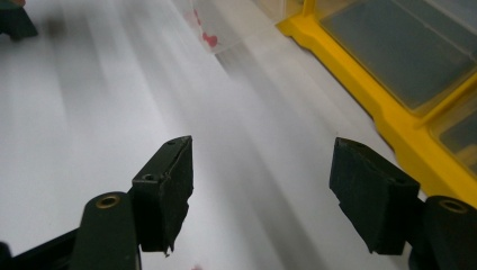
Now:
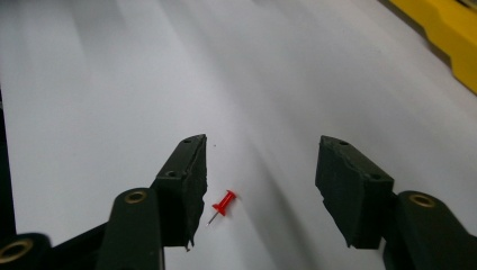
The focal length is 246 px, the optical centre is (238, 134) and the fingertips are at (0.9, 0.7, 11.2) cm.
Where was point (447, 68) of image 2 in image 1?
[392, 154]
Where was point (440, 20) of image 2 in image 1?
[383, 117]
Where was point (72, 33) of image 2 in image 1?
[56, 94]
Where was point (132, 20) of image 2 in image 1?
[114, 82]
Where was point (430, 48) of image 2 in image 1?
[379, 134]
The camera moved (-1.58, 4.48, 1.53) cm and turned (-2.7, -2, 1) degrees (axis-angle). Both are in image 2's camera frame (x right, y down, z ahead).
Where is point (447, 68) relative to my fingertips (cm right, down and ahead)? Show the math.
In image 1: (392, 154)
Lens distortion: small
Corrected for the turn = (392, 154) rotated by (2.7, 2, -1) degrees = (404, 140)
Shift in y = 140 - 68 = 72 px
Pixels from centre = 140 - 134 = 6 px
Depth = (focal length × move down - pixels from centre × move ahead) / shift = (246 × 4.48 - 6 × 1.53) / 72 = (1102.08 - 9.18) / 72 = 1092.9 / 72 = 15.2 cm
Right of the camera ≈ 13.1 cm
Down from the camera ≈ -4.2 cm
Offset = (right, down, depth) - fingertips = (13.1, -4.2, 15.2) - (0.9, 0.7, 11.2) = (12.2, -4.9, 4.0) cm
Is that point where the fingertips would close? no
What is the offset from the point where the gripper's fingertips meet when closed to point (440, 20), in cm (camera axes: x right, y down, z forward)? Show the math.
In image 1: (383, 117)
Lens distortion: small
Corrected for the turn = (383, 117) rotated by (2.7, 2, -1) degrees = (395, 102)
Shift in y = 102 - 20 = 82 px
Pixels from centre = 102 - 134 = -32 px
Depth = (focal length × move down - pixels from centre × move ahead) / shift = (246 × 4.48 - (-32) × 1.53) / 82 = (1102.08 - (-48.96)) / 82 = 1151.04 / 82 = 14.0 cm
Right of the camera ≈ 11.6 cm
Down from the camera ≈ -6.6 cm
Offset = (right, down, depth) - fingertips = (11.6, -6.6, 14.0) - (0.9, 0.7, 11.2) = (10.7, -7.3, 2.8) cm
Is that point where the fingertips would close? no
